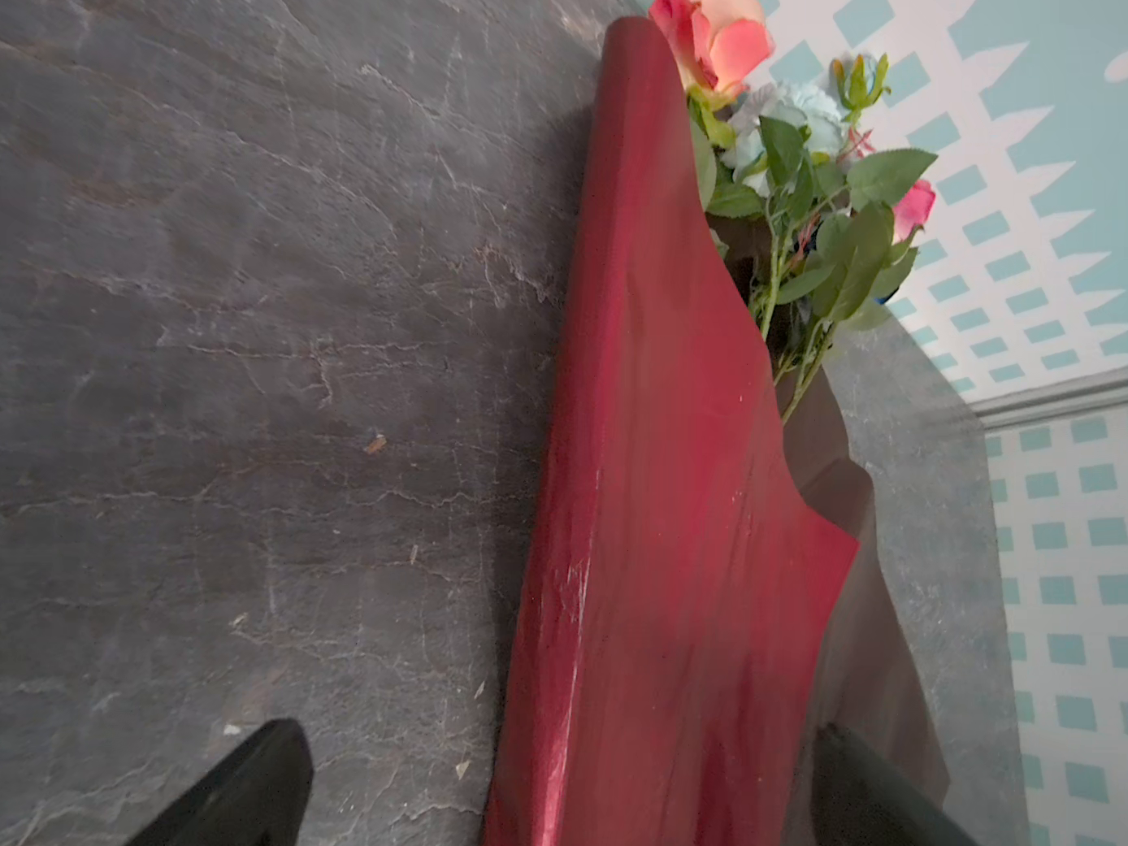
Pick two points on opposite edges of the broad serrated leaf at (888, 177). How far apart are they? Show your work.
Actual size ≈ 5.1 cm
Opposite edges: (848, 183), (923, 173)
Apparent size = √((923 − 848)² + (183 − 173)²) = 76 px
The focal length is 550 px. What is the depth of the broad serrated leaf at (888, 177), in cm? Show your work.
Depth = focal length × actual size ÷ apparent size = 550 × 5.1 ÷ 76 = 36.9 cm
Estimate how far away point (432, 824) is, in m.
0.183
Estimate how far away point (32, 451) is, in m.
0.139
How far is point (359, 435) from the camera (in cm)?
19.3
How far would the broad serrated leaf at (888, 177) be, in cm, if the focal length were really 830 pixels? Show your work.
Depth = focal length × actual size ÷ apparent size = 830 × 5.1 ÷ 76 = 55.7 cm
